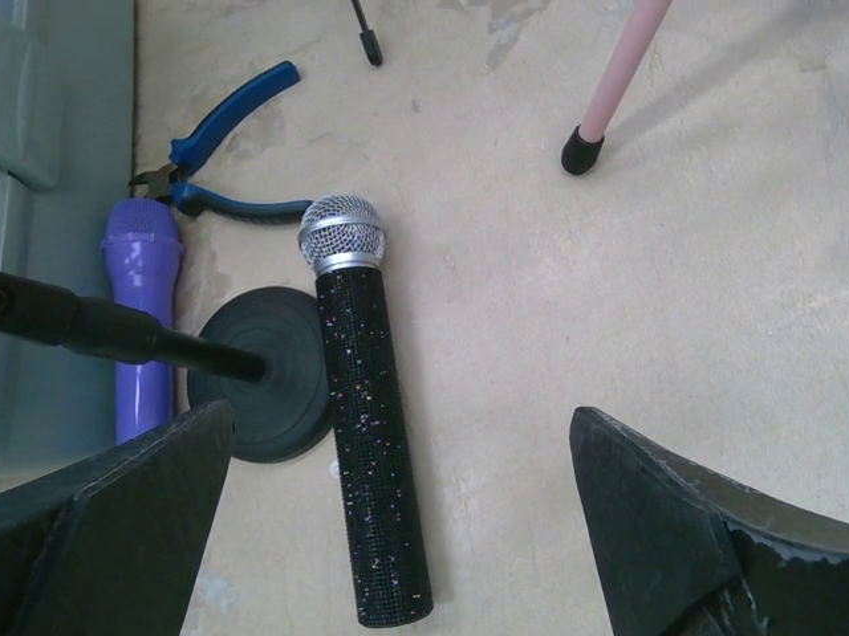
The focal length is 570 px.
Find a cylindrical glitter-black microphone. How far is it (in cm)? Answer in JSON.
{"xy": [341, 228], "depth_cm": 31.6}
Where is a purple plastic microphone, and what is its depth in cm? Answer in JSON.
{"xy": [142, 248], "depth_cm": 36.2}
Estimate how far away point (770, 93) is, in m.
0.312
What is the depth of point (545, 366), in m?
0.314
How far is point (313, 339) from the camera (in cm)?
33.8
